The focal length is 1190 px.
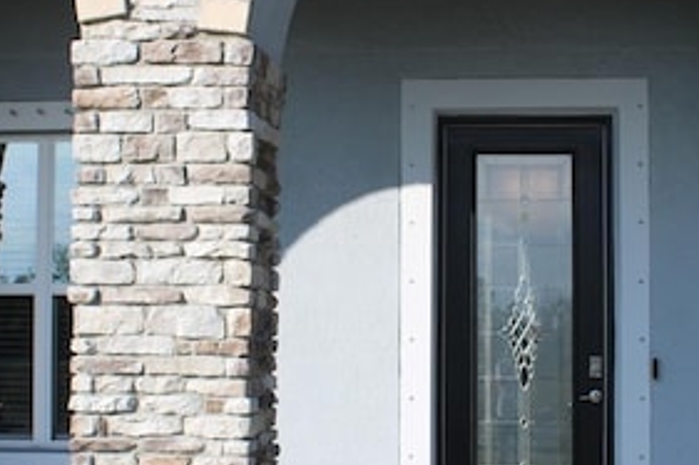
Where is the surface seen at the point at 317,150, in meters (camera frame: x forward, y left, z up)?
(7.05, 0.18, 0.48)

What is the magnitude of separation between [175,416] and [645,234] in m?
3.09

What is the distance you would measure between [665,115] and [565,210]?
2.58ft

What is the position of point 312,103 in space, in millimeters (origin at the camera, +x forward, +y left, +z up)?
(7082, 212, 755)

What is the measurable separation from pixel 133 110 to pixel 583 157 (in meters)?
2.94

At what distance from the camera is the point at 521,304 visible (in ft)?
22.8

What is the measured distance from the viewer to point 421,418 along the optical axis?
6.79 meters

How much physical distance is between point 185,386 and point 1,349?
2799mm

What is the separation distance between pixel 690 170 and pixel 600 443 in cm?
167

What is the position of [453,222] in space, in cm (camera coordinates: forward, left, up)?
(703, -62, 6)

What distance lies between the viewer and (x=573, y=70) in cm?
688

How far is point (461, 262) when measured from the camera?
23.0ft

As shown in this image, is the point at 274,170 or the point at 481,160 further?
the point at 481,160

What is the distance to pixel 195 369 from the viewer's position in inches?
196

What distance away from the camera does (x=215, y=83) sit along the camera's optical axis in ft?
16.7

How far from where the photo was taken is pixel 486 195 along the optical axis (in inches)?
277

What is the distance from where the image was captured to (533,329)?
22.7ft

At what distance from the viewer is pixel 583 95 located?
685cm

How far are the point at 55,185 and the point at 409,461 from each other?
2.72m

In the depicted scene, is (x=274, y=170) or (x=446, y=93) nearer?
(x=274, y=170)

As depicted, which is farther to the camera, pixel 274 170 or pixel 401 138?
pixel 401 138
